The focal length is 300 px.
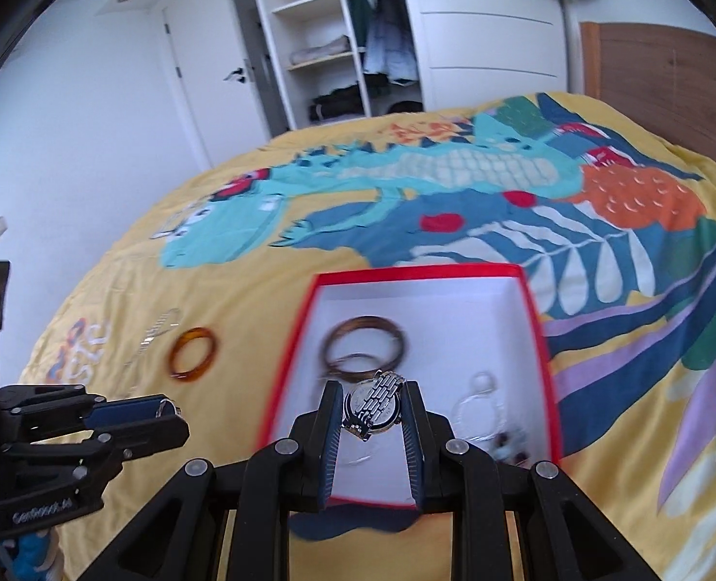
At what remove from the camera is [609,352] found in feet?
0.619

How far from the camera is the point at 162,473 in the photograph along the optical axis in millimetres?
208

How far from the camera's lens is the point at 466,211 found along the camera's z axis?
0.401 m

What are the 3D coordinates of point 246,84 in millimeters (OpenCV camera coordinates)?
(-685, -1270, 1417)

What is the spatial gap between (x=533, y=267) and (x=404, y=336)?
0.555 ft

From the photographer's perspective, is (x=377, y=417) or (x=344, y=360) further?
(x=344, y=360)

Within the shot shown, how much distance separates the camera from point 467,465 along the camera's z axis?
65mm

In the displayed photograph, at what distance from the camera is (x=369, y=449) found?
0.202 m

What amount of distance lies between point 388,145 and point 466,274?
1.903 feet

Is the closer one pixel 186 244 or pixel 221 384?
pixel 221 384

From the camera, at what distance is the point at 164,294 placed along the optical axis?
433 mm

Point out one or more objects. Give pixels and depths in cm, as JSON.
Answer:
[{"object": "steel watch", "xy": [374, 403], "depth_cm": 11.6}]

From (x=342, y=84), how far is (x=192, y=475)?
1911 millimetres

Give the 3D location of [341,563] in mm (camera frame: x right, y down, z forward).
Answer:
(-14, 180, 136)

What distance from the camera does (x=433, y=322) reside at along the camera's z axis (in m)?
0.272

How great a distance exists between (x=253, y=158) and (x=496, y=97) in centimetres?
112.2

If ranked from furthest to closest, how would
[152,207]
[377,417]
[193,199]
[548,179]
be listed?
[152,207] → [193,199] → [548,179] → [377,417]

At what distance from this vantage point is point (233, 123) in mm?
1708
